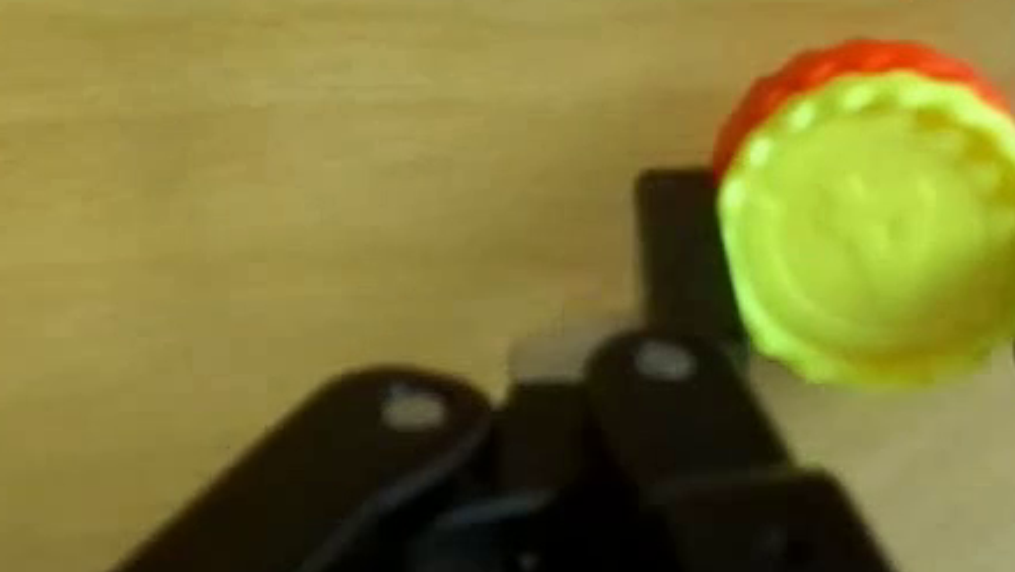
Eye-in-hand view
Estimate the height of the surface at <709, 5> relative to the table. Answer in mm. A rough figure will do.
Approximately 0 mm.
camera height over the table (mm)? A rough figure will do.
Approximately 165 mm.
